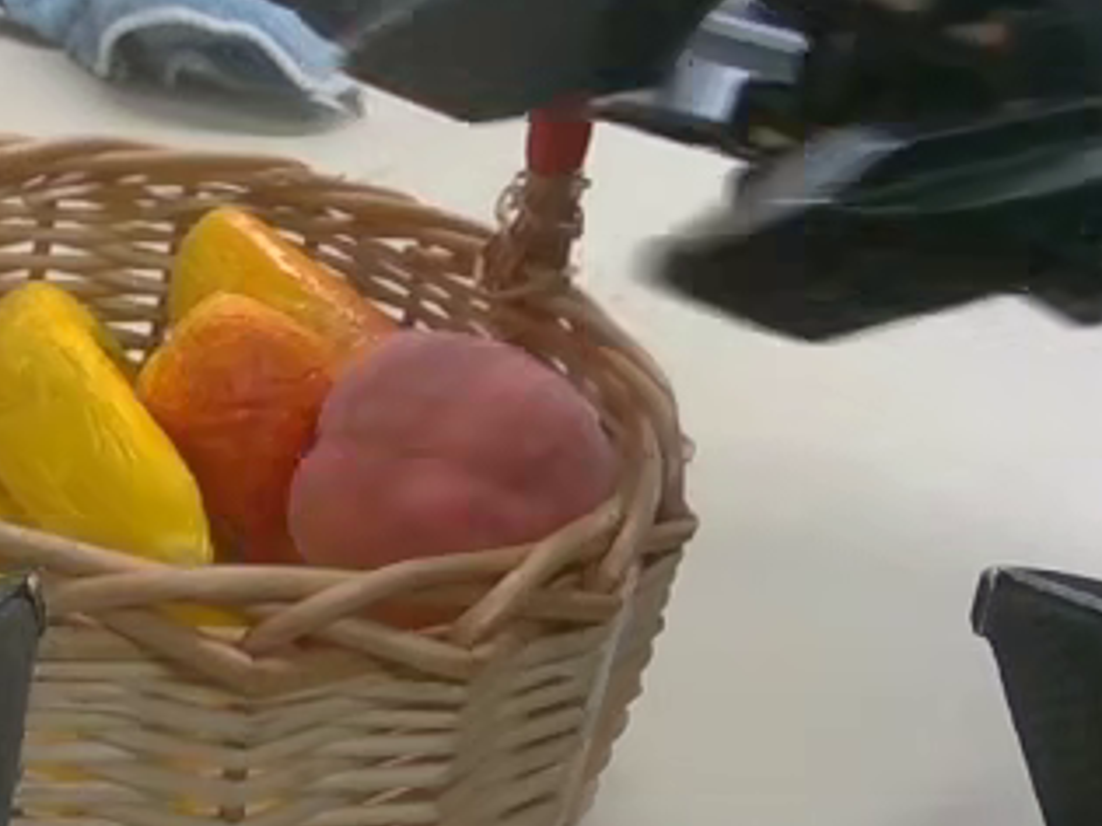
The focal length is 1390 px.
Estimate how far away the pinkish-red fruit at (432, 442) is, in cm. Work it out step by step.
True size ≈ 6.0 cm
Endpoints: (299, 462), (600, 418)
Size in pixels = √((600 - 299)² + (462 - 418)²) = 304 px
Depth = focal length × true size / size in pixels = 1390 × 6.0 / 304 = 27.4 cm
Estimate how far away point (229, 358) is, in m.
0.296
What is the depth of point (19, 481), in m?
0.274
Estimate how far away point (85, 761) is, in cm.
19.1
